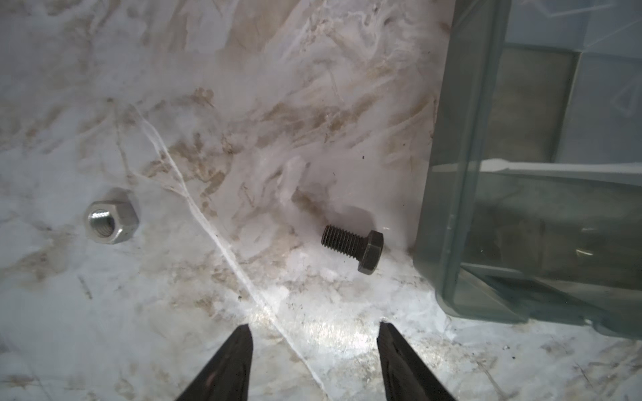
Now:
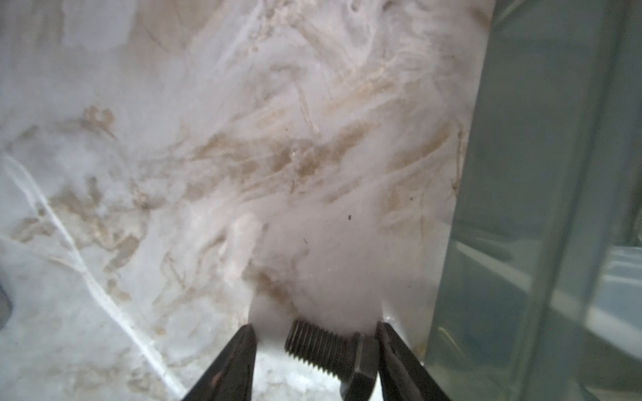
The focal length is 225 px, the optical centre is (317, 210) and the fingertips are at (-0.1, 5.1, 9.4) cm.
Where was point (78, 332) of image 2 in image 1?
[180, 239]
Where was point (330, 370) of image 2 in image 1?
[351, 255]
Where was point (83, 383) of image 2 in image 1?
[181, 276]
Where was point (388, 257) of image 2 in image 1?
[389, 184]
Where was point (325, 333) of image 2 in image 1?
[347, 233]
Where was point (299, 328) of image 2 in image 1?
[330, 230]
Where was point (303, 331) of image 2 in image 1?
[334, 231]
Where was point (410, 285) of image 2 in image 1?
[403, 203]
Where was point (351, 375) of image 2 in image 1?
[365, 251]
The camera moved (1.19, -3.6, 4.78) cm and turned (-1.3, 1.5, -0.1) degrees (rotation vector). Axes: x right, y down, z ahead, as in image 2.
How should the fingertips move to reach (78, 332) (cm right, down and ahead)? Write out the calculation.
Same point in image 1: (180, 239)
Lens distortion: small
With the camera's turn undone = (180, 239) rotated by (1.3, -1.5, 0.1) degrees = (172, 234)
Disparity in y = 234 − 332 = -98 px
Pixels from centre = 234 − 210 = 24 px
Depth = (focal length × move down − pixels from centre × move ahead) / disparity = (225 × (-3.6) − 24 × 4.78) / (-98) = (-810 − 114.72) / (-98) = -924.72 / (-98) = 9.4 cm
Right of the camera ≈ -10.1 cm
Down from the camera ≈ 4.8 cm
Offset = (right, down, depth) − fingertips = (-10.1, 4.8, 9.4) − (-0.1, 5.1, 9.4) = (-10.0, -0.3, 0.0) cm
Between the fingers? no
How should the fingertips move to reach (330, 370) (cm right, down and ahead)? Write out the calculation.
Same point in image 1: (351, 255)
Lens distortion: small
With the camera's turn undone = (351, 255) rotated by (1.3, -1.5, 0.1) degrees = (345, 250)
Disparity in y = 250 − 370 = -120 px
Pixels from centre = 250 − 210 = 40 px
Depth = (focal length × move down − pixels from centre × move ahead) / disparity = (225 × (-3.6) − 40 × 4.78) / (-120) = (-810 − 191.2) / (-120) = -1001.2 / (-120) = 8.3 cm
Right of the camera ≈ 0.5 cm
Down from the camera ≈ 5.5 cm
Offset = (right, down, depth) − fingertips = (0.5, 5.5, 8.3) − (-0.1, 5.1, 9.4) = (0.6, 0.4, -1.1) cm
Between the fingers? yes
